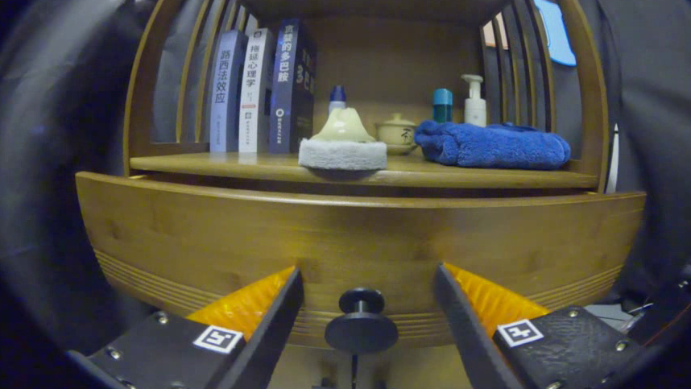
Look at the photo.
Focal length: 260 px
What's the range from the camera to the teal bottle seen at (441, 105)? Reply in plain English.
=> The distance between the camera and the teal bottle seen at (441, 105) comes out to 17.1in.
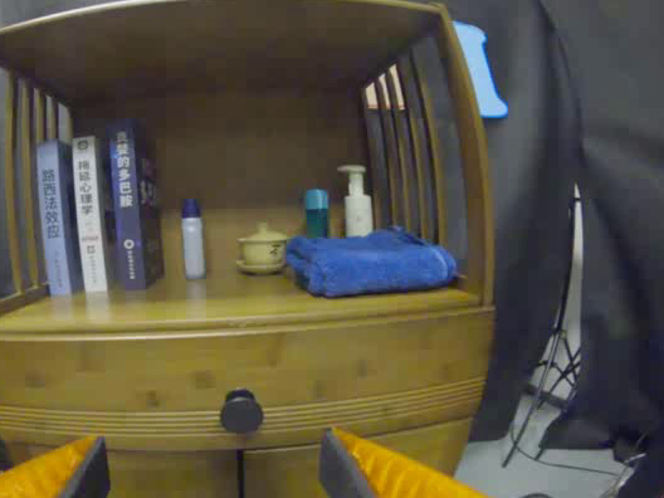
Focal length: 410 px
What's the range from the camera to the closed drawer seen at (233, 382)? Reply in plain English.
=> The distance between the camera and the closed drawer seen at (233, 382) comes out to 13.8in.
